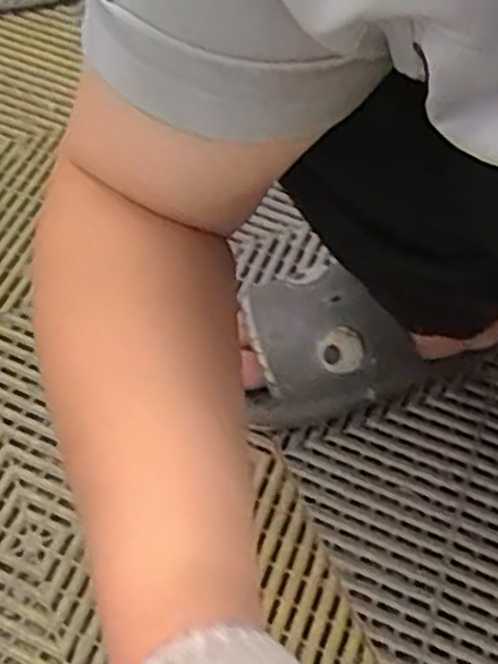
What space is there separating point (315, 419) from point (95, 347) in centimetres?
36.0

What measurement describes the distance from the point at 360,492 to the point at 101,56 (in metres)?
0.43

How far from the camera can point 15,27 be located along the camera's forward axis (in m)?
0.85

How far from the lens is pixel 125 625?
0.26m

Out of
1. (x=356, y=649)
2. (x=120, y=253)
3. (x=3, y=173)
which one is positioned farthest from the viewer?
(x=3, y=173)

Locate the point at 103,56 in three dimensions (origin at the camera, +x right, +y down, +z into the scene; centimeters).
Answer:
(-5.9, -11.1, 30.7)

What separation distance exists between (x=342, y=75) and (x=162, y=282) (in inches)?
4.64

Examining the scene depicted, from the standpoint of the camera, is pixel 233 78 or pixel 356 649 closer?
pixel 233 78

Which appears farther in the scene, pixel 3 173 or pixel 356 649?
pixel 3 173

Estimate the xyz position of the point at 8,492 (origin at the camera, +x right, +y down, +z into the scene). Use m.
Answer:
(-0.188, 0.124, 0.608)

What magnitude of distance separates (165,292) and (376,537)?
351mm

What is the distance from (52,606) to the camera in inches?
22.33

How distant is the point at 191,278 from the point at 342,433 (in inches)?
13.13

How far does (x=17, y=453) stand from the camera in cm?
62.5

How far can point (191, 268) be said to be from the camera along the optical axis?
0.36m

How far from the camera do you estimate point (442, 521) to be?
63.0cm

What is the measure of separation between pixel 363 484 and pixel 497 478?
0.11 metres

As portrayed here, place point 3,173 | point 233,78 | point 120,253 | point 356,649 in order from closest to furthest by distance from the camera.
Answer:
point 233,78
point 120,253
point 356,649
point 3,173

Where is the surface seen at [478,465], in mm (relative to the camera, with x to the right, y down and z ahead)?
(183, 106, 656)

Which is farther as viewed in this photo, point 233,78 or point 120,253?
point 120,253

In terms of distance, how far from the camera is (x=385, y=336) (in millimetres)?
681

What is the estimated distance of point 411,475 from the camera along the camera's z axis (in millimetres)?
649

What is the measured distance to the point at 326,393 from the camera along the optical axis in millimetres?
629
